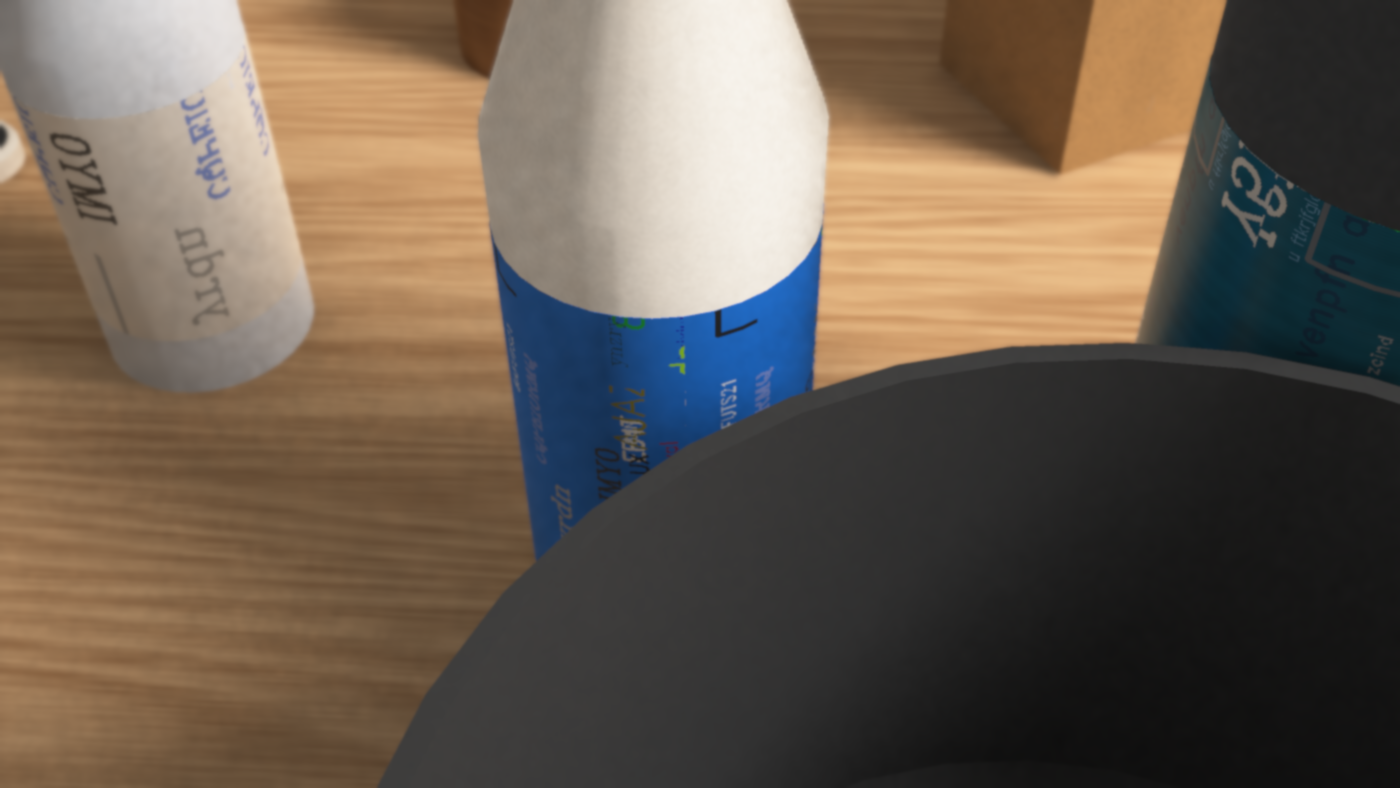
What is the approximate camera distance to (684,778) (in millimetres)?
223

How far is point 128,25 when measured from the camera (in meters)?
0.266

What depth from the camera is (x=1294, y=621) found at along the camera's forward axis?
0.218 meters

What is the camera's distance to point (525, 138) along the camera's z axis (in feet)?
0.641

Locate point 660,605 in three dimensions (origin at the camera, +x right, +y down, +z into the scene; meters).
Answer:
(-0.005, 0.026, 0.193)

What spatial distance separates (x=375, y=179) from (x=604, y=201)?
7.71 inches

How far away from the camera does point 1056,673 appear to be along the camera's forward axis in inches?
9.42

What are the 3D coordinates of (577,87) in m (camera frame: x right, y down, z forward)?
(-0.015, -0.037, 0.188)

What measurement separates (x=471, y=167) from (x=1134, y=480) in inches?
8.50

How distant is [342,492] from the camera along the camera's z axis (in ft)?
0.999

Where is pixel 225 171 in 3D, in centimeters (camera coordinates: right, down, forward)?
(-9.1, -4.2, 29.4)

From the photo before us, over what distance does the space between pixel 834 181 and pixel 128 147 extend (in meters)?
0.165

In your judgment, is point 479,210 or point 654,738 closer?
point 654,738

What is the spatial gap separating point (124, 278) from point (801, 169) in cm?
16.2

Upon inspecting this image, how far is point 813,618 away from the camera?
0.713ft

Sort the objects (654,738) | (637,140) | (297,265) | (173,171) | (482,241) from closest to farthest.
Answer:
(637,140) → (654,738) → (173,171) → (297,265) → (482,241)

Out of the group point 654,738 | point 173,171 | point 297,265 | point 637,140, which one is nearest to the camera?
point 637,140

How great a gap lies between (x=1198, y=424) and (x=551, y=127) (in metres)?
0.091

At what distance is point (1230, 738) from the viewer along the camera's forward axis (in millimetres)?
240

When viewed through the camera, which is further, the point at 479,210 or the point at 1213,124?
the point at 479,210

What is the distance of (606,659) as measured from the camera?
0.622ft

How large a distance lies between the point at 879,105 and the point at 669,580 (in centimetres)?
23.1

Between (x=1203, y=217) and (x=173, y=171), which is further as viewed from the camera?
(x=173, y=171)
